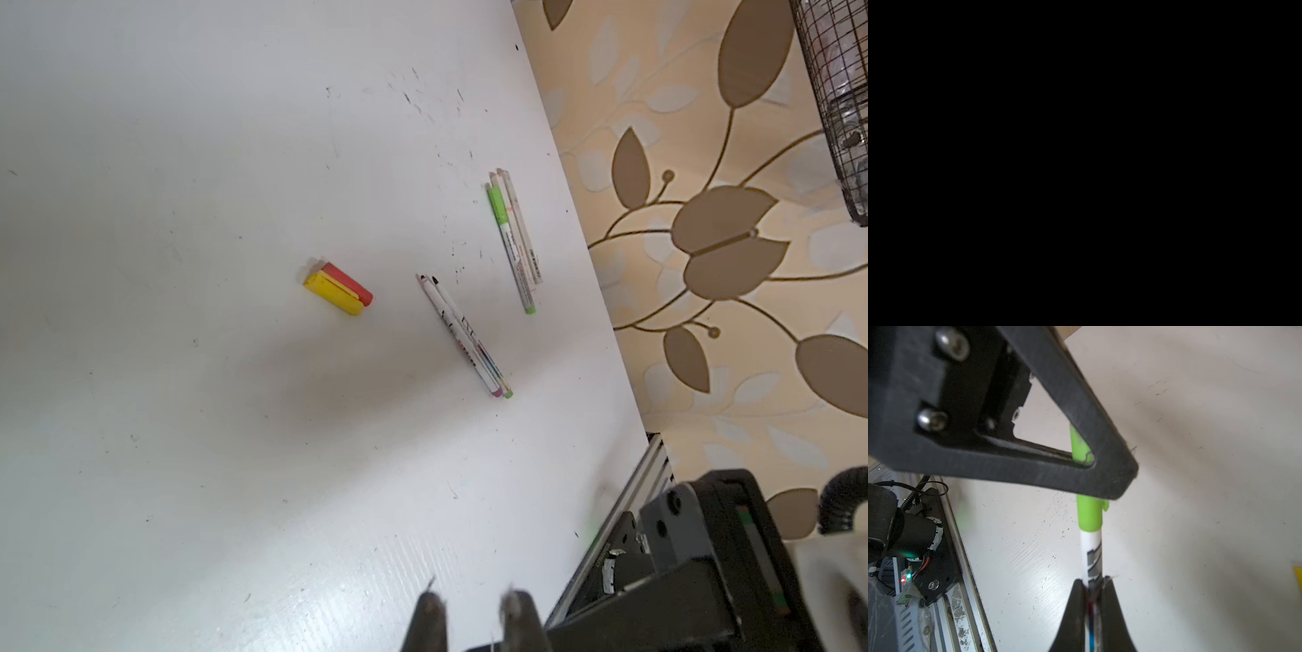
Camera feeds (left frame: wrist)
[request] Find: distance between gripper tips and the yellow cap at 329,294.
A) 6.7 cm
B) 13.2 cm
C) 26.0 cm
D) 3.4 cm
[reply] C
